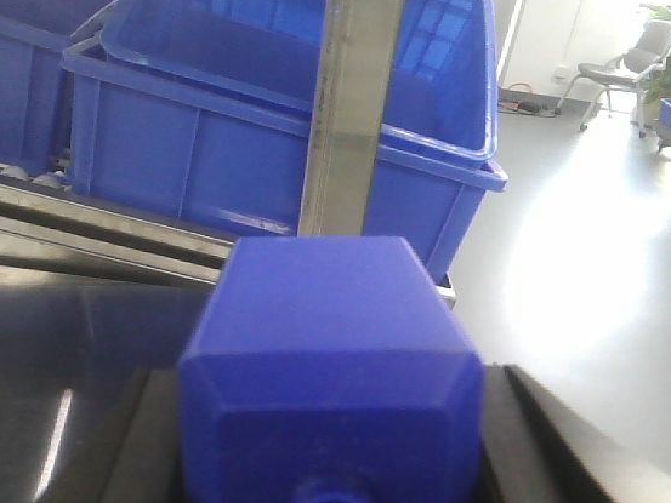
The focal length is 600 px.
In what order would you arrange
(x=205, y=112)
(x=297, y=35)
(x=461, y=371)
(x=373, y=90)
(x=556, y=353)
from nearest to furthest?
(x=461, y=371), (x=373, y=90), (x=205, y=112), (x=297, y=35), (x=556, y=353)

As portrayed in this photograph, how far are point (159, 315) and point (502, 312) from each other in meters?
1.822

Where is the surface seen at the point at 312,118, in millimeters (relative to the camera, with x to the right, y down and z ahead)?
(-21, -123, 554)

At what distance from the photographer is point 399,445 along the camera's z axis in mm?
73

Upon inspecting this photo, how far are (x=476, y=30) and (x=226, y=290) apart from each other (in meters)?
0.793

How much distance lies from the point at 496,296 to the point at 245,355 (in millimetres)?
2330

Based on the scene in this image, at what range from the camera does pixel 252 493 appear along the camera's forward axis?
76mm

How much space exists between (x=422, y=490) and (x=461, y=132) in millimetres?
695

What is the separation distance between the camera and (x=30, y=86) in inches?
25.95

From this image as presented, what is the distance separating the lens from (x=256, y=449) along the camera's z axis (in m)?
0.072

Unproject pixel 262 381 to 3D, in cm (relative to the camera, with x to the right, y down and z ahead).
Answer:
(-0.9, 1.6, 7.2)

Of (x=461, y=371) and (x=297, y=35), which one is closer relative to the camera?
(x=461, y=371)

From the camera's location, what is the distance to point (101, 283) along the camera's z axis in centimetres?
61.5

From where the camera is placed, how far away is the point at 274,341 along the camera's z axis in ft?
0.253

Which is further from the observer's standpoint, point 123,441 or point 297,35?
point 297,35

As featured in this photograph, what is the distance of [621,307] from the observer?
2.390 m

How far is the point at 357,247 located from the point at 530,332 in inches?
84.38

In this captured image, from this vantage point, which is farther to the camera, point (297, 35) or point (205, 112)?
point (297, 35)

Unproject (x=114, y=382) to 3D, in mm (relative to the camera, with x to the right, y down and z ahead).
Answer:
(-181, 107, 493)

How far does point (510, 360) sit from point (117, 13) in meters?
1.660

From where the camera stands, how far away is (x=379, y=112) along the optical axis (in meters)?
0.535

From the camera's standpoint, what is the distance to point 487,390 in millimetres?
99

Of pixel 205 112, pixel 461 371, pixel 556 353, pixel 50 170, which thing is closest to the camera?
pixel 461 371
